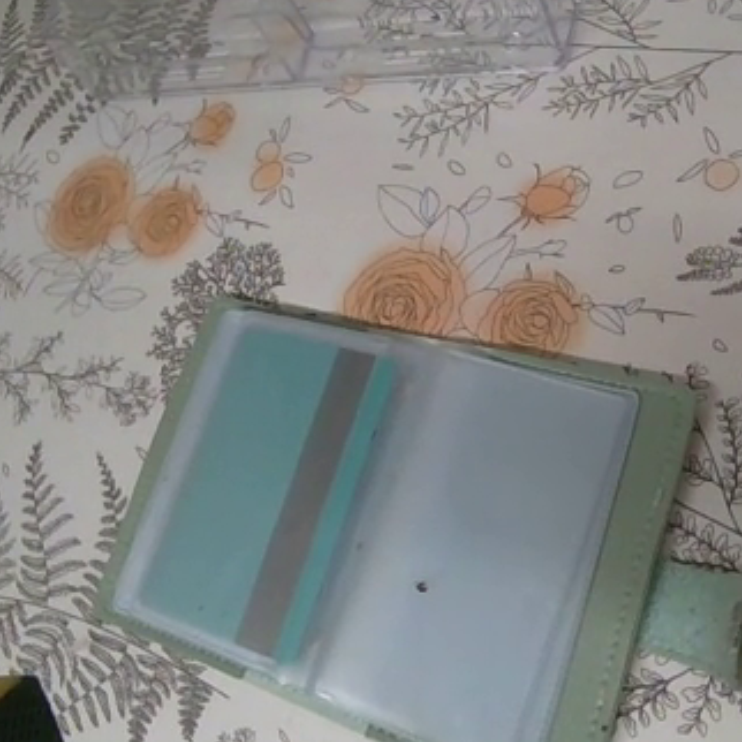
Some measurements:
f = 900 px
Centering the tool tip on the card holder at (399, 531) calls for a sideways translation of 24 mm left.
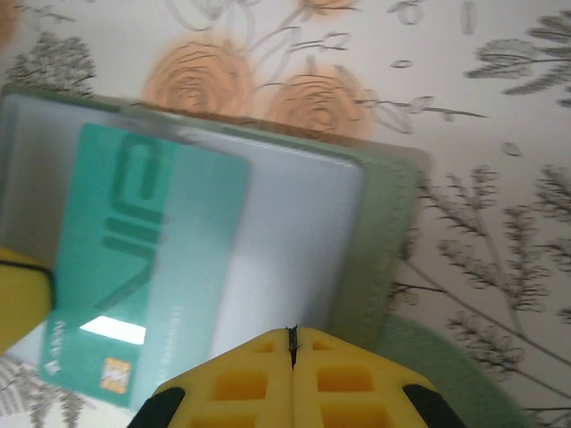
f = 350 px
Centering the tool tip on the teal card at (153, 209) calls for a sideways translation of 41 mm left.
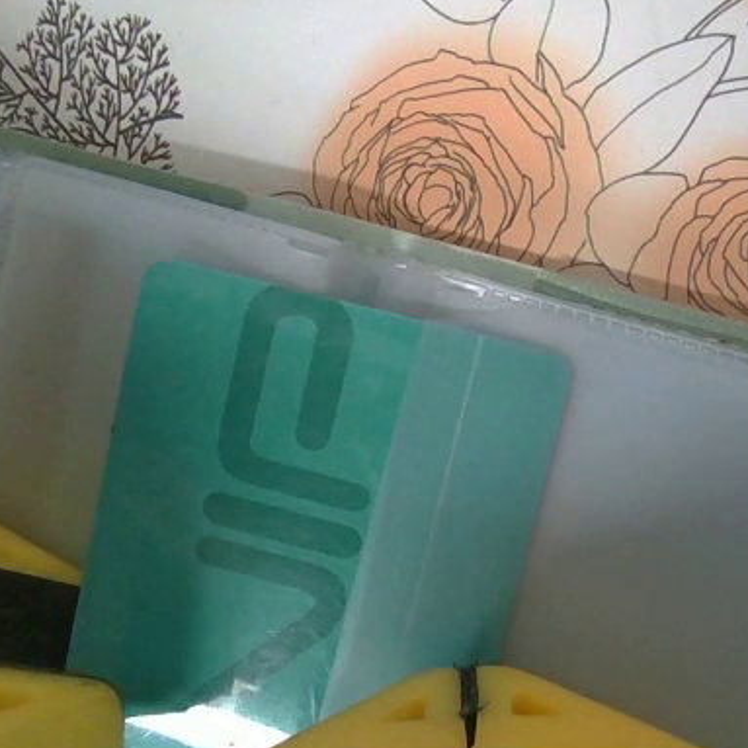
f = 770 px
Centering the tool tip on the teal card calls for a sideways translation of 17 mm left.
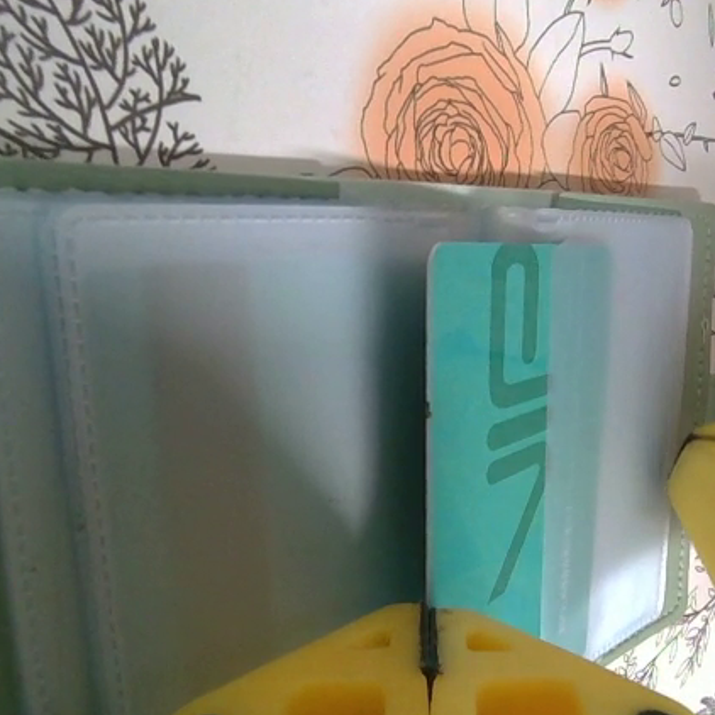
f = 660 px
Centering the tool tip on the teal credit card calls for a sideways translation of 14 mm right.
